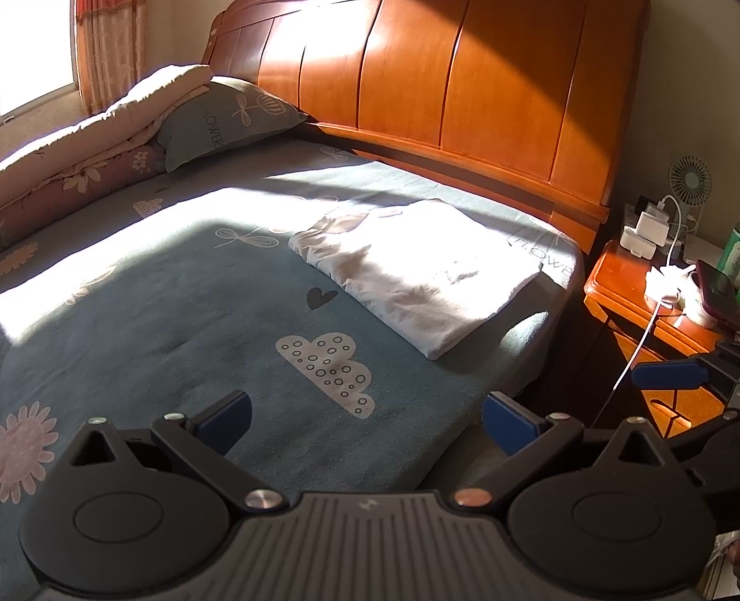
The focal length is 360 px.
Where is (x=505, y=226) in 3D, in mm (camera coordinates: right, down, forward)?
(237, -131, 586)

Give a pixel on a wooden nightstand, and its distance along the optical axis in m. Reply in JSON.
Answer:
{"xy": [625, 284], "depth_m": 0.425}

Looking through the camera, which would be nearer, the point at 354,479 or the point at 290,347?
the point at 354,479

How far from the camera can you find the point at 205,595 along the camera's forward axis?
0.110ft

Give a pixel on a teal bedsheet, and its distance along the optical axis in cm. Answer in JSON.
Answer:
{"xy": [157, 313], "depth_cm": 40.9}

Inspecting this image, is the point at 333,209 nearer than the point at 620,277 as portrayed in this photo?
No

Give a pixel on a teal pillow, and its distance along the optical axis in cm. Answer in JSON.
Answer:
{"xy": [226, 119], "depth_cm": 83.4}

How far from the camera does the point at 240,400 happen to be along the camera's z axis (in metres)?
0.126

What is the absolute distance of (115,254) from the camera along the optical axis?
52.2cm

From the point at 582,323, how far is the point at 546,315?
133 mm

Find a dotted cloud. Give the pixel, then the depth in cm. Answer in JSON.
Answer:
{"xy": [329, 367], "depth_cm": 35.6}

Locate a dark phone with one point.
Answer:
(718, 294)

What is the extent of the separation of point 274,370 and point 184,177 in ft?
2.349

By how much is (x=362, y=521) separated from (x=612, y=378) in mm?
578

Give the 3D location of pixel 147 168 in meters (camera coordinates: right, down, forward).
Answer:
(-0.626, -0.376, 0.812)

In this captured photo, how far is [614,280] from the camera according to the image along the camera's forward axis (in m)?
0.432

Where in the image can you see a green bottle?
(738, 246)

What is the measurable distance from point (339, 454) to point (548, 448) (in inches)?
9.48

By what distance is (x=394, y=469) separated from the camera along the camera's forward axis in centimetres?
27.5

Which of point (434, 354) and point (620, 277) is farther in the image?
point (620, 277)

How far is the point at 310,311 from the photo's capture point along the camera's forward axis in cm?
41.9

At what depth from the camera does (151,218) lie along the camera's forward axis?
0.625 m

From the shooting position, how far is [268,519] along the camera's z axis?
0.054 metres
